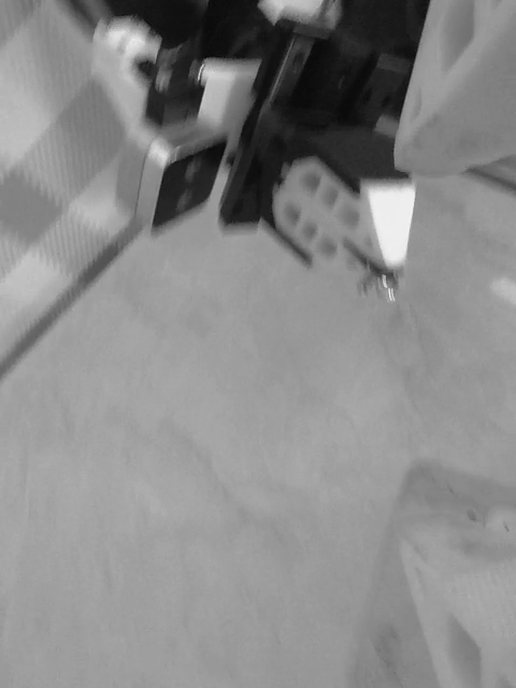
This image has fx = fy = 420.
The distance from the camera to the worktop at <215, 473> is 0.401 meters.
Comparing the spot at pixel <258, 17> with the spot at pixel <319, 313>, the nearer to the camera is the spot at pixel <258, 17>.
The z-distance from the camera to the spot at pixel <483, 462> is 0.291 meters.
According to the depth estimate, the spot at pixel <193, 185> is 0.192 meters from the camera.
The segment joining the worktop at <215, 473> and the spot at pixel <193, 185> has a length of 0.284 meters.
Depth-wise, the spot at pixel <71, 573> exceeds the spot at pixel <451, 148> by 0.360 meters.
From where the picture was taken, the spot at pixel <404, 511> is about 0.236 meters away.
